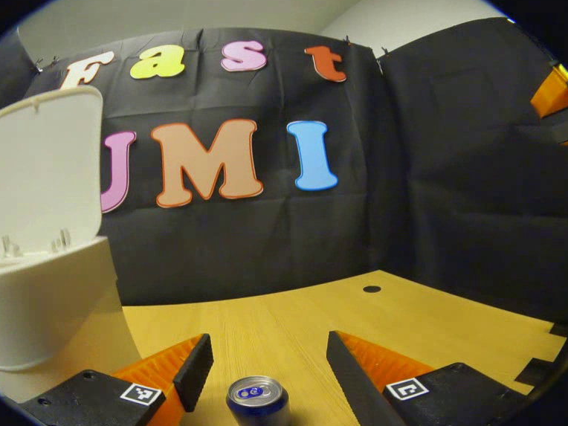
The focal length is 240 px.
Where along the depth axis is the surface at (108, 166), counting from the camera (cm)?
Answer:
~60.1 centimeters
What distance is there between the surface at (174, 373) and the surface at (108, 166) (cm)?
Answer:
~78.4 centimeters
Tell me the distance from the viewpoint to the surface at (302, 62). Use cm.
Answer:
~81.3 centimeters
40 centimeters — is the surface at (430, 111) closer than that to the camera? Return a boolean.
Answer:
false
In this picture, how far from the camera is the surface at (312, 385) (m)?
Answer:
~0.266 meters
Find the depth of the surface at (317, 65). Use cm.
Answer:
~83.3 centimeters
